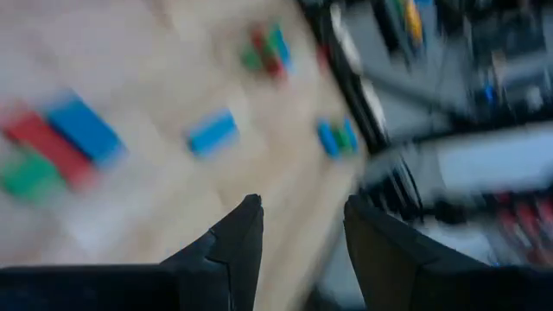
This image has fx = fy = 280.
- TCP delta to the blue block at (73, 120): 18.6 cm to the left; 0.5 cm up; 13.6 cm forward
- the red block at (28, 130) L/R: left
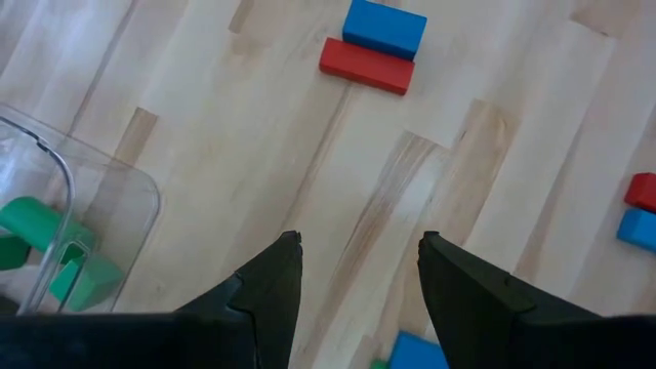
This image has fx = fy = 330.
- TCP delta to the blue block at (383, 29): 3.0 cm to the right; 8.3 cm up; 18.3 cm forward
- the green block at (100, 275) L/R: left
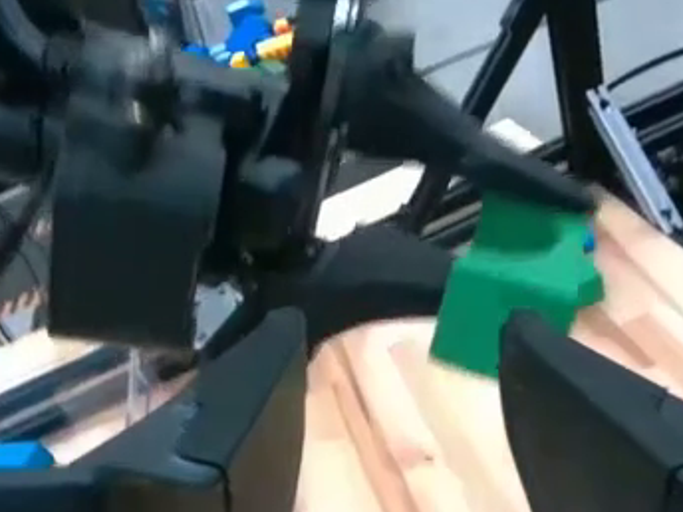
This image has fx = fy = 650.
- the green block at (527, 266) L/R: right
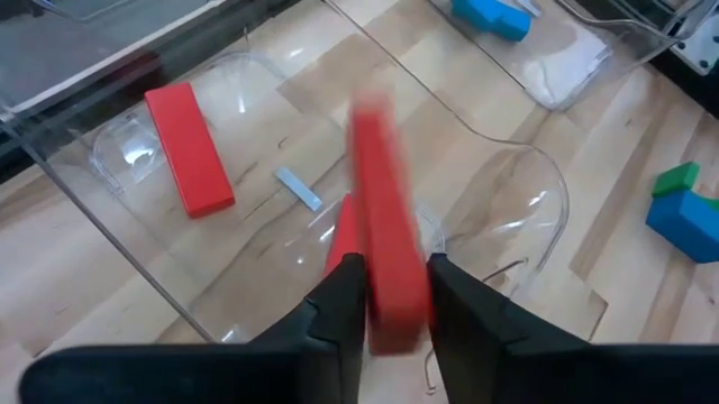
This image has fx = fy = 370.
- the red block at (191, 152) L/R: left
